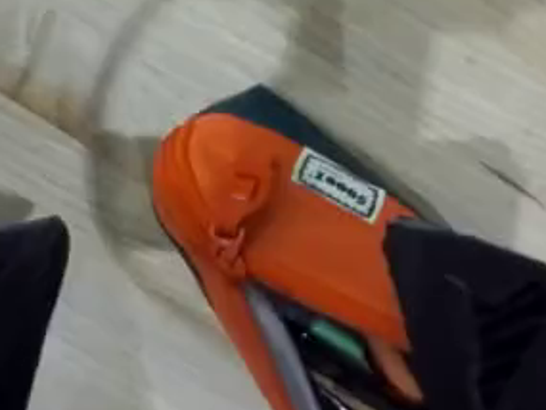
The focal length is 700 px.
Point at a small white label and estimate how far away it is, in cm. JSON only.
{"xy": [318, 175], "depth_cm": 27.3}
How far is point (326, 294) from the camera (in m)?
0.23
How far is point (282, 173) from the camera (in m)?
0.27
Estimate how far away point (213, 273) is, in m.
0.25
